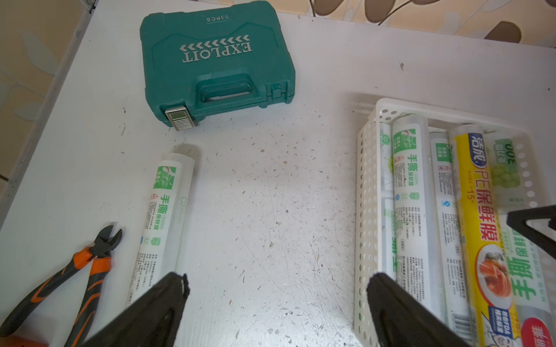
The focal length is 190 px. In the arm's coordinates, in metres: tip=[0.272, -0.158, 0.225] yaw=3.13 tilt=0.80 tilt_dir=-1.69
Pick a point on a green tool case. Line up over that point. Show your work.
Green tool case: at (219, 65)
Spot straight below the gripper: (261, 254)
Offset right in the picture ~ -0.079 m
Offset up in the picture ~ 0.277 m
Picture right, in the arm's axes = (cos(yaw), sin(yaw)) = (cos(3.13), sin(3.13)) = (-1.000, 0.012)
Picture up, in the arm's axes = (-sin(yaw), cos(yaw)) = (-0.012, -1.000)
Move = offset right * picture right + offset up * picture up = -0.079 * (-1.000, 0.012) + 0.277 * (-0.012, -1.000) = (0.076, -0.278) m
Goal = tip + move = (0.272, -0.158) + (0.076, -0.278) = (0.348, -0.436) m
Length of the move = sqrt(0.076**2 + (-0.278)**2) = 0.288 m
Lined up before the move (within 0.02 m)? 0.288 >= 0.02, so no
